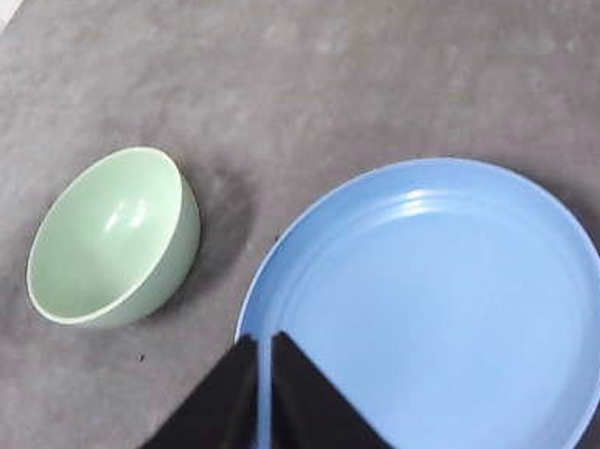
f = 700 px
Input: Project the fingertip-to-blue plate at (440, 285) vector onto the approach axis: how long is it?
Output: The blue plate: 230 millimetres.
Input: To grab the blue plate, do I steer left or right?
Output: That's right.
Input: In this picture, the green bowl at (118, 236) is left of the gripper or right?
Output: Left, as far as I can tell.
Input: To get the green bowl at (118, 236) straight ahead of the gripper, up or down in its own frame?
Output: The gripper should go down.
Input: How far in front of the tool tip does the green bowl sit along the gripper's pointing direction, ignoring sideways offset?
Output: Around 397 millimetres forward.
